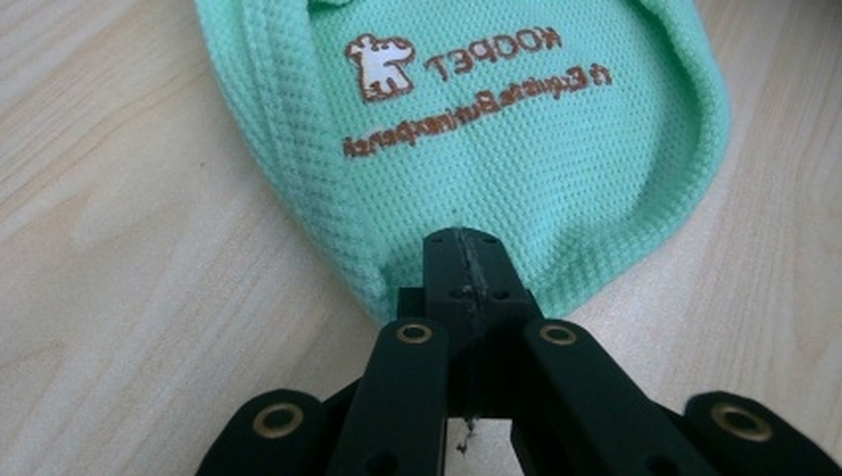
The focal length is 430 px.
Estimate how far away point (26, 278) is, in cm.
10.1
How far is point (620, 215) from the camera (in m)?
0.114
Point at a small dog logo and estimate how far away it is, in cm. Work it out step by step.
Location: (384, 64)
Edges: (360, 71), (413, 54)
Size in the image = √((413 - 360)² + (71 - 54)²) = 56 px
Actual size ≈ 1.7 cm
Distance = focal length × actual size / size in the image = 430 × 1.7 / 56 = 13.1 cm
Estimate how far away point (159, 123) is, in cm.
11.7
